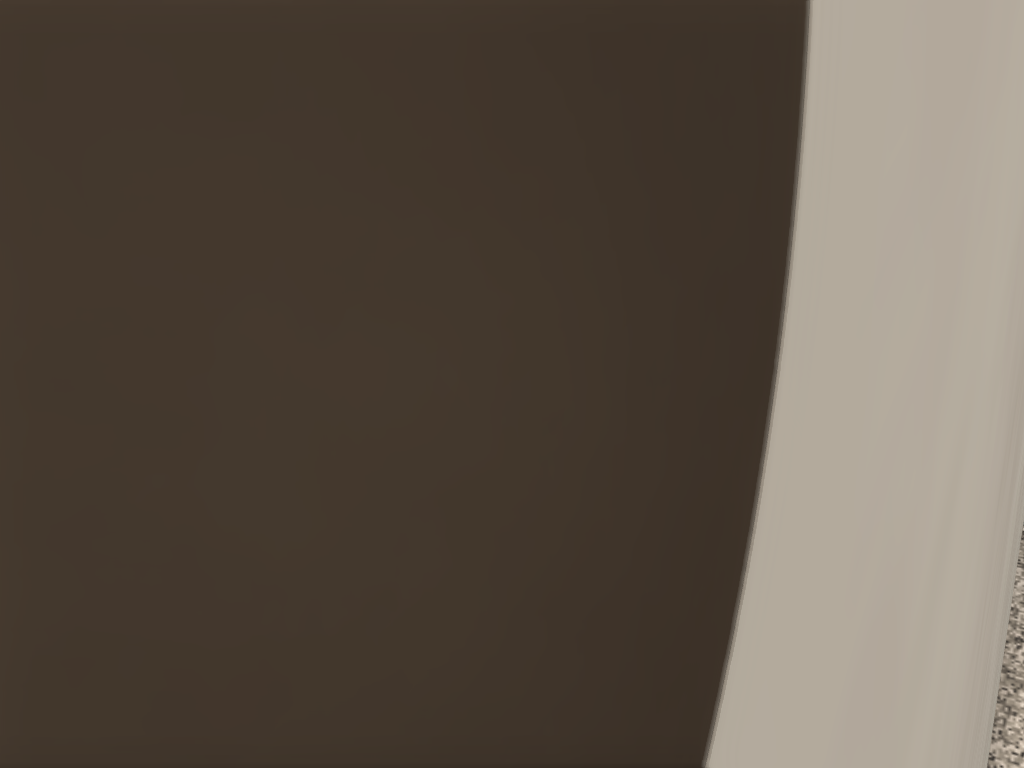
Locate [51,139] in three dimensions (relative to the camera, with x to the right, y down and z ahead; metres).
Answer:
(-0.043, -0.023, 0.093)

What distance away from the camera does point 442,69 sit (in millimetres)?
147

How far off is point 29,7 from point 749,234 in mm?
240

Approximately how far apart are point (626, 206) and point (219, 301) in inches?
4.71

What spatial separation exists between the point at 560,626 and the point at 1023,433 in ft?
0.623

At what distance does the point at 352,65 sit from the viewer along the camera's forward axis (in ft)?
0.423

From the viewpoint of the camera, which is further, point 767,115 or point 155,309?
point 767,115

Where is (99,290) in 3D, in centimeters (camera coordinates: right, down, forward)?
(-4.2, -0.9, 9.9)

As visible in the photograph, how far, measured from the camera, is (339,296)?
0.435 ft

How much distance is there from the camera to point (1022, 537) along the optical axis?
4.559 feet

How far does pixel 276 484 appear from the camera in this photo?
4.98 inches

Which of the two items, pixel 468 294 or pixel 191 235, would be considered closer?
pixel 191 235

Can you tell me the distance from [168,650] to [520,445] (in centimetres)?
8.4

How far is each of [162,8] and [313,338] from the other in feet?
0.144

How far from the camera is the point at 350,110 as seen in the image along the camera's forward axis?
0.130 metres

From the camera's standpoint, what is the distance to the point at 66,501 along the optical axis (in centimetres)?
9.9

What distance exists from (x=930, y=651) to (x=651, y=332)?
17.2 centimetres

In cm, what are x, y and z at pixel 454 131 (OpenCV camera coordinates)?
(-0.9, -3.9, 15.2)

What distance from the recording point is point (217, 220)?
11.2cm

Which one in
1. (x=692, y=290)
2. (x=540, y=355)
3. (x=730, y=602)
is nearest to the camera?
(x=540, y=355)

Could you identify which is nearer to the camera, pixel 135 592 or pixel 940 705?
pixel 940 705

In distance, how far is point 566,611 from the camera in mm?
213

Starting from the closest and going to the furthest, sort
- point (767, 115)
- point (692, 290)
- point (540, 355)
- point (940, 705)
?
1. point (940, 705)
2. point (540, 355)
3. point (692, 290)
4. point (767, 115)
